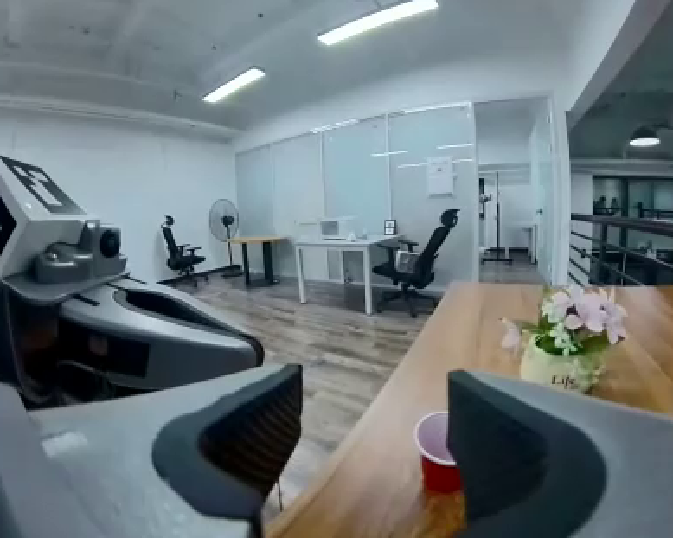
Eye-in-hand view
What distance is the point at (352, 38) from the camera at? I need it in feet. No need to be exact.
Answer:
About 9 ft from the camera.
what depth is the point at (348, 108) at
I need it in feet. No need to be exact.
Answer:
Maybe 11 ft.
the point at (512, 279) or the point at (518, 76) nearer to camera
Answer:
The point at (518, 76), by the look of it.
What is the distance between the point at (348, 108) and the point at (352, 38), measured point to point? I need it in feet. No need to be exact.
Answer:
About 3 ft.
